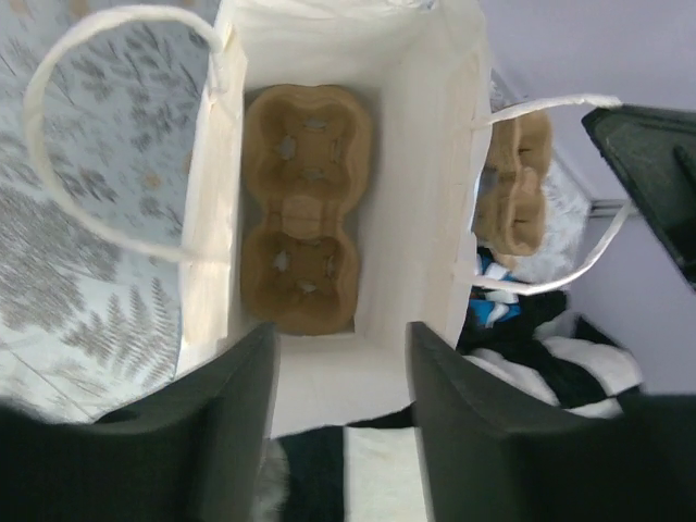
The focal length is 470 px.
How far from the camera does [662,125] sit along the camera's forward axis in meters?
0.190

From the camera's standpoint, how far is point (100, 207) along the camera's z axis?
38.5 cm

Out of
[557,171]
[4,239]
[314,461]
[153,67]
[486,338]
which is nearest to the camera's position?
[4,239]

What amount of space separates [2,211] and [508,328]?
0.605 m

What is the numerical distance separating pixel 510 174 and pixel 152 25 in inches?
18.70

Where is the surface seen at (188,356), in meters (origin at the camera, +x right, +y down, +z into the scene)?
(-0.077, 0.046, 0.224)

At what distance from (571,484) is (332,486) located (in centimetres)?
42.9

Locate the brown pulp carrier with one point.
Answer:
[302, 207]

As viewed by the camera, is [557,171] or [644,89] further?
[557,171]

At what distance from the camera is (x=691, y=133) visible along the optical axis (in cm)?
18.9

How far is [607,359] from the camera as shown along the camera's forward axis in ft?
2.375

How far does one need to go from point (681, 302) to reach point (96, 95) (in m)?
0.945

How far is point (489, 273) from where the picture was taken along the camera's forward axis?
0.638 m

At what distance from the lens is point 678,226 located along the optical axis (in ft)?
0.676

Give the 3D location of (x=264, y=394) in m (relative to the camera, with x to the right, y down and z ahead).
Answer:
(-0.022, 0.036, 0.125)

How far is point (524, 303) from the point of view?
2.332 feet

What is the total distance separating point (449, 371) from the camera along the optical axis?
0.099 metres

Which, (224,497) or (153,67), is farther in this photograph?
(153,67)

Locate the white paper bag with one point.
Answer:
(431,129)
